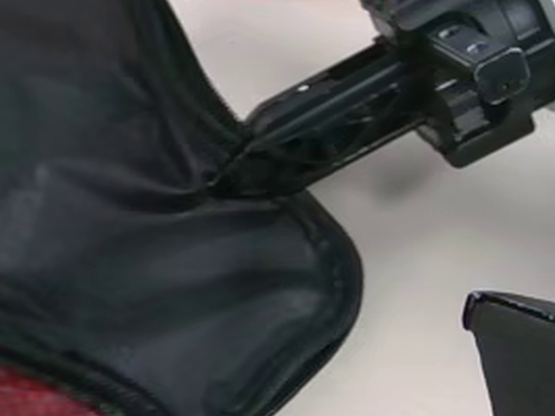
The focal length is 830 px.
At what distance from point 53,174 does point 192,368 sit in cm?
9.2

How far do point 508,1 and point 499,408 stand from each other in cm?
17.7

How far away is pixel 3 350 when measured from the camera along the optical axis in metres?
0.226

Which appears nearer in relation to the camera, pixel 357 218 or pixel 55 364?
pixel 55 364

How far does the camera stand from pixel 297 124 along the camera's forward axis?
0.270 m

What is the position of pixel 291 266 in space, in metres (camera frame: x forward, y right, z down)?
(0.277, 0.004, 0.020)

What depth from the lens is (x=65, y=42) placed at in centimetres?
31.3

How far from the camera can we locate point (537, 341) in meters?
0.096

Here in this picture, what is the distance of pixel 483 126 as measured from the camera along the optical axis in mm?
267

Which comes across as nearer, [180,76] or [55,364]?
[55,364]

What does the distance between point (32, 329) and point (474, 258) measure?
6.02 inches

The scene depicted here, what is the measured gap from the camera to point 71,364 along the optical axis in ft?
0.742

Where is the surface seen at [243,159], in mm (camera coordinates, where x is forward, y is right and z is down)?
(279, -12, -16)

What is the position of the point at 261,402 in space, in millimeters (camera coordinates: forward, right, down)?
(237, -5, 56)

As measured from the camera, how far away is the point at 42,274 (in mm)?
258

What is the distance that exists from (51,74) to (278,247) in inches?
4.37

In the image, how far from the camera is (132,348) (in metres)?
0.244

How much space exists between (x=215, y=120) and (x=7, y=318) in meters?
0.111

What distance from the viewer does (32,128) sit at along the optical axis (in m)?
0.295

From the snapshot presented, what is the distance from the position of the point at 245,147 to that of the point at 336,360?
0.250 ft
